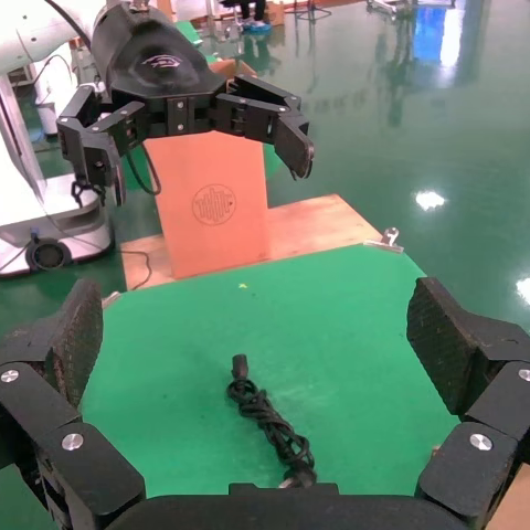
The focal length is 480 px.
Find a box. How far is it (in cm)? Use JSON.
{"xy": [209, 165], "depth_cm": 79.2}
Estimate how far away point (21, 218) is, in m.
0.897
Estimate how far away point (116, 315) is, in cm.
79.0
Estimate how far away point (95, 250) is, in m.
0.960
